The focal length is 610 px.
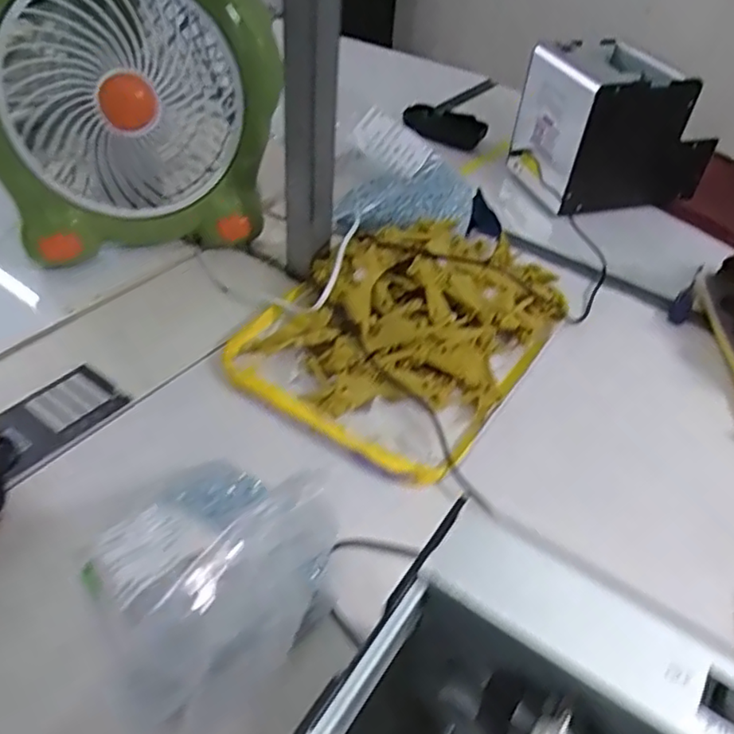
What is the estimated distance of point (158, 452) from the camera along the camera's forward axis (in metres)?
0.41

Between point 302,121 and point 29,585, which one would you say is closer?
point 29,585

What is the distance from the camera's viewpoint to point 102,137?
1.661 feet

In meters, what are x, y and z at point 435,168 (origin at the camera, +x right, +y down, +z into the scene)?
(0.066, -0.191, 0.594)

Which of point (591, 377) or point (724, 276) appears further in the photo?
point (724, 276)

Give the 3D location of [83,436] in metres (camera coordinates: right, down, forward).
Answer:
(-0.194, 0.048, 0.418)

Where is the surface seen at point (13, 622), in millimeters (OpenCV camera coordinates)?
(-182, 132, 315)

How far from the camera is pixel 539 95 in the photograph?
0.67 meters

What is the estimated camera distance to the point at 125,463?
15.79 inches

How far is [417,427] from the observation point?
0.44m

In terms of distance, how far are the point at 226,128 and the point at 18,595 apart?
1.316ft

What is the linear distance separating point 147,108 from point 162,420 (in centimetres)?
26.1

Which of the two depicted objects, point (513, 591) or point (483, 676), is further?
point (483, 676)

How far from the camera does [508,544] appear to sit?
223 mm

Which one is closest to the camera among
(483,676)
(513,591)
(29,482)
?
(513,591)

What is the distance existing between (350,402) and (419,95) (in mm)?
597

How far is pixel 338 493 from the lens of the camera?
390mm

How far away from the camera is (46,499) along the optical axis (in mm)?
381

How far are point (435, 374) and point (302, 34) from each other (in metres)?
0.26

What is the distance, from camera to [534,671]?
22.3 centimetres

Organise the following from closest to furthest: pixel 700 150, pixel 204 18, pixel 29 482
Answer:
pixel 29 482 → pixel 204 18 → pixel 700 150

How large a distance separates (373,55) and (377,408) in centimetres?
63.6

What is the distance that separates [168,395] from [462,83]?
729 millimetres
